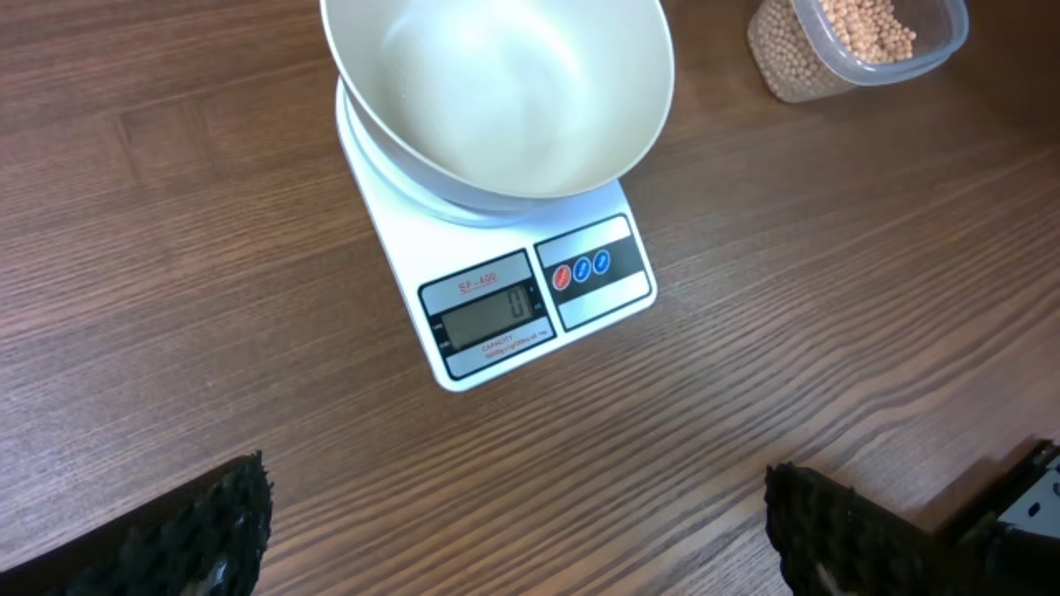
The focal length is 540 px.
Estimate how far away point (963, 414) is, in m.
0.43
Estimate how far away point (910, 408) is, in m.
0.42
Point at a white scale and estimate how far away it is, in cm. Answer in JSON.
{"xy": [517, 280], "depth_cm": 30.9}
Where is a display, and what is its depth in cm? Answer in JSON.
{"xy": [502, 308], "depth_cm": 30.5}
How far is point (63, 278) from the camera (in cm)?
25.5
